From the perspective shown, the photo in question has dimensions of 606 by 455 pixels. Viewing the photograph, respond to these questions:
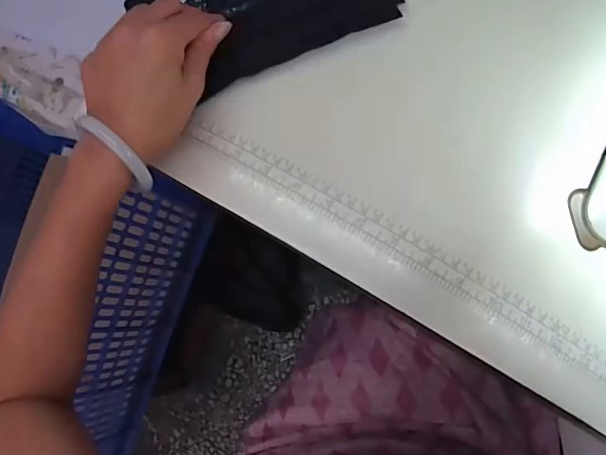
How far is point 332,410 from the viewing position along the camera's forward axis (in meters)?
0.489

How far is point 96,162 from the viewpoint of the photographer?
295 millimetres

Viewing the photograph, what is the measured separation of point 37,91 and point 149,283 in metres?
0.333

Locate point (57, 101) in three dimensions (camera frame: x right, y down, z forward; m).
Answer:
(-0.240, -0.129, 0.435)

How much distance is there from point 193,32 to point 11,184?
75.6 cm

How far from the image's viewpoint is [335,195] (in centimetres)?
34.0

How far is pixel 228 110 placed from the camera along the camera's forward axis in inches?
14.22

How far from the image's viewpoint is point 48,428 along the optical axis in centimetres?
30.0

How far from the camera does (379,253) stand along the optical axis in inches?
12.88

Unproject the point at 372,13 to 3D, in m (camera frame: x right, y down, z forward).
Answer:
(0.050, -0.157, 0.337)

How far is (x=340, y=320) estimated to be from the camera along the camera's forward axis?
0.555m

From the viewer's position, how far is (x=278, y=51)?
0.351m

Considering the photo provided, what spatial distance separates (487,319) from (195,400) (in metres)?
0.963

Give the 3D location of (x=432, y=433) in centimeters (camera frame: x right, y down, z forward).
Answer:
(13.0, 20.3, 45.3)

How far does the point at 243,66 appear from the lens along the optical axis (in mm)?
356
